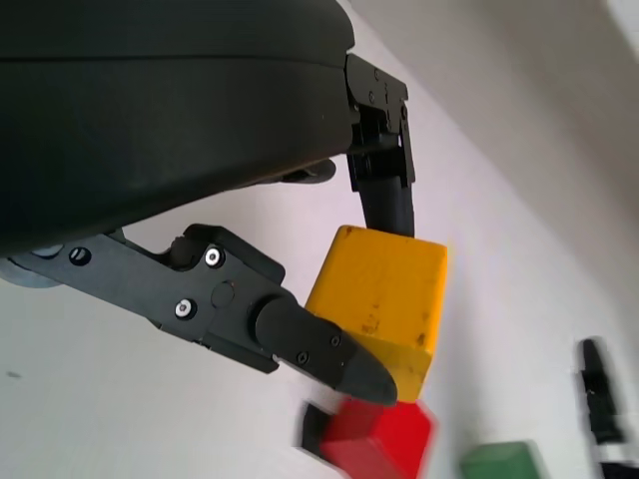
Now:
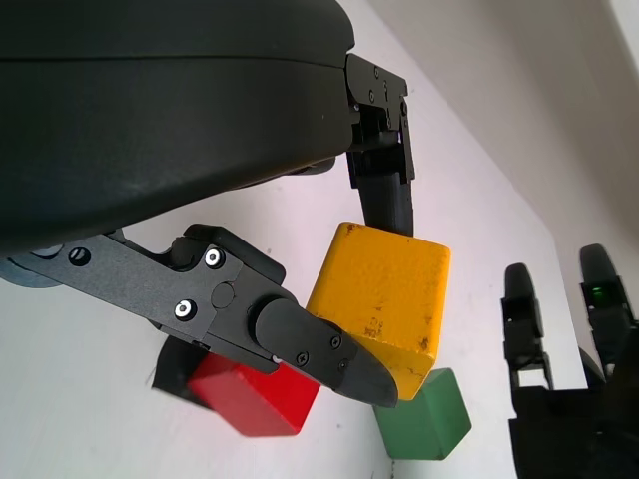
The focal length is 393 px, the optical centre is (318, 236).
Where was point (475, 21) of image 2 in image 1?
[531, 114]
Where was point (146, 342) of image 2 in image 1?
[292, 409]
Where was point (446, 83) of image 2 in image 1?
[505, 164]
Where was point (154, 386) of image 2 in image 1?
[301, 447]
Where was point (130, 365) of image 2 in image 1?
[283, 428]
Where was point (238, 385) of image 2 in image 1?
[369, 449]
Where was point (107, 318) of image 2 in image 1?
[267, 390]
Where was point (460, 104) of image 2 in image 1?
[519, 182]
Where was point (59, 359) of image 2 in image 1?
[241, 421]
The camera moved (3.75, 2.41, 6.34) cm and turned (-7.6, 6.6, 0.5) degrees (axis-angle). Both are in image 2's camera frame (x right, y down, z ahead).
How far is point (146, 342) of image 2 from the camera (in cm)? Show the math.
Same point in image 1: (292, 409)
Lens distortion: small
With the camera's turn undone = (292, 409) rotated by (7.6, -6.6, -0.5) degrees = (250, 352)
Disparity in x = 250 - 146 = 104 px
Pixels from centre = 250 - 318 = -68 px
Depth = (focal length * move right - pixels from centre * move ahead) / disparity = (393 * 3.75 - (-68) * 6.34) / 104 = (1473.75 - (-431.12)) / 104 = 1904.87 / 104 = 18.3 cm
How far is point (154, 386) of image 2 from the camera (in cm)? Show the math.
Same point in image 1: (301, 447)
Lens distortion: small
With the camera's turn undone = (301, 447) rotated by (7.6, -6.6, -0.5) degrees = (259, 386)
Disparity in x = 259 - 154 = 105 px
Pixels from centre = 259 - 318 = -59 px
Depth = (focal length * move right - pixels from centre * move ahead) / disparity = (393 * 3.75 - (-59) * 6.34) / 105 = (1473.75 - (-374.06)) / 105 = 1847.81 / 105 = 17.6 cm
